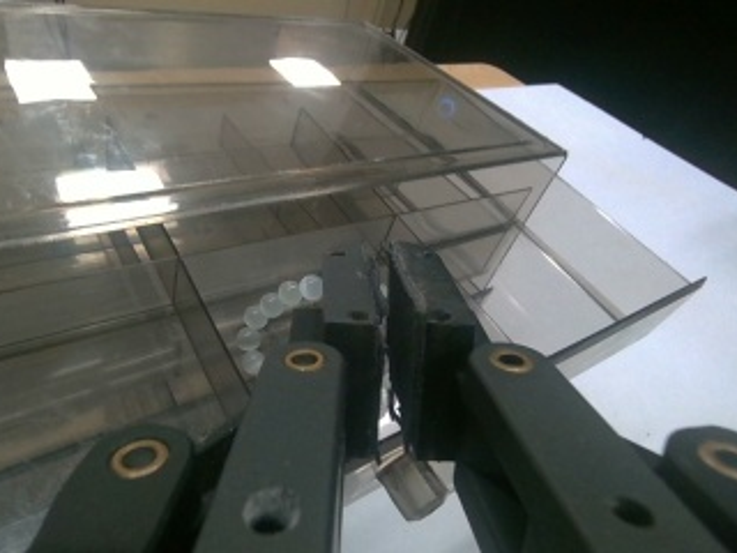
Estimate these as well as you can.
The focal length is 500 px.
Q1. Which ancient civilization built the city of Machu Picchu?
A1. Machu Picchu was built by the Inca.

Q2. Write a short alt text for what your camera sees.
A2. Dark gripper at a clear plastic drawer organizer

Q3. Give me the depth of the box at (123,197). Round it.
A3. 0.11 m

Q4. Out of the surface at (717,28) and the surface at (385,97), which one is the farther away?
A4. the surface at (717,28)

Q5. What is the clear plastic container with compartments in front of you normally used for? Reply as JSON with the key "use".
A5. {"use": "storing and sorting small items"}

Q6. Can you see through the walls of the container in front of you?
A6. Yes, its walls are see-through.

